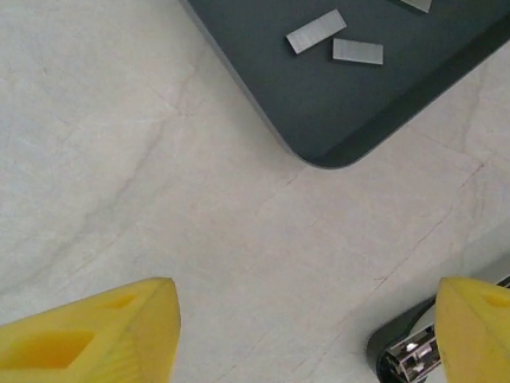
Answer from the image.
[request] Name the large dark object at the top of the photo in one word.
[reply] Tray
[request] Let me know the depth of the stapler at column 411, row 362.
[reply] 24.1 centimeters
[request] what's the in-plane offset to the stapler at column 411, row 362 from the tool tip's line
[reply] 5.6 centimeters to the right / 14.4 centimeters down
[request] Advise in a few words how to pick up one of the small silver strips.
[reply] Grip gently so it doesn't snap.
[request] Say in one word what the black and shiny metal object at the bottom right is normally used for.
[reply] Stapling
